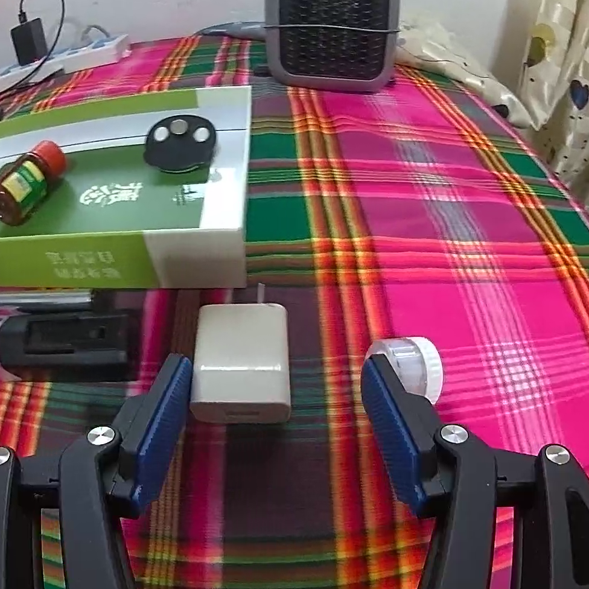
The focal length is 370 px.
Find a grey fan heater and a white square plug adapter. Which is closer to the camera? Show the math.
Grey fan heater: pixel (330, 27), depth ≈ 26.2 cm
White square plug adapter: pixel (244, 362), depth ≈ 11.7 cm
Depths: 11.7 < 26.2
Closer: white square plug adapter
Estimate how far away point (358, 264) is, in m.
0.172
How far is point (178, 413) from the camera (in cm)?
9.9
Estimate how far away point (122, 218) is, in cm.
19.3
